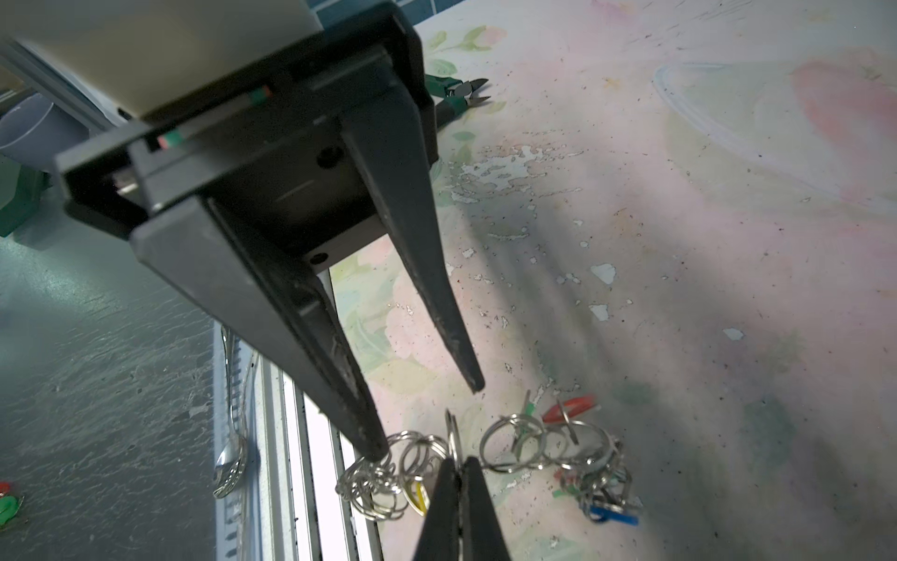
- side shift to align with the spoon at (231,460): Left: 7 inches.
